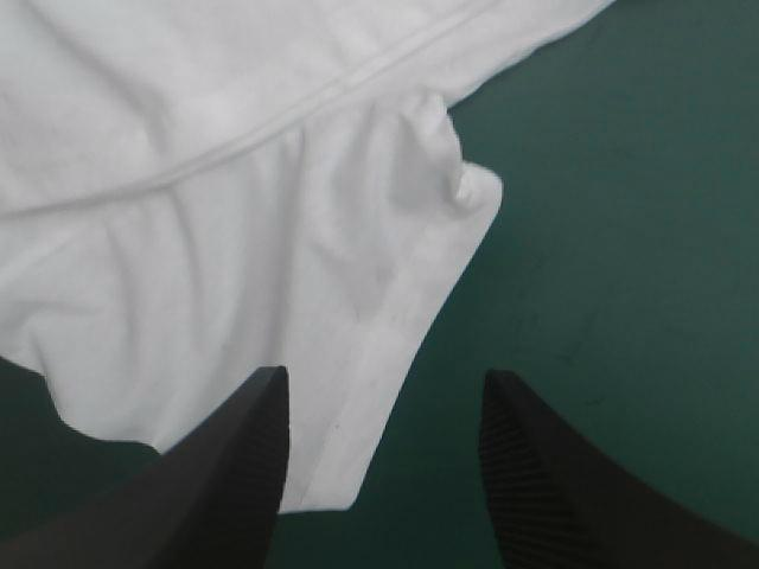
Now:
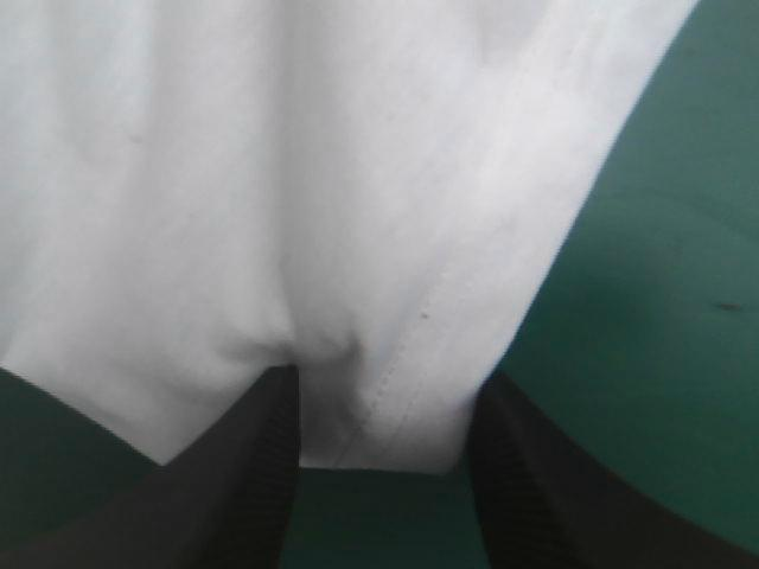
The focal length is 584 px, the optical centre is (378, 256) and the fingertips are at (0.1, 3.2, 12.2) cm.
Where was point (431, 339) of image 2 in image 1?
[340, 437]
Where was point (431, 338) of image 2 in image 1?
[340, 437]
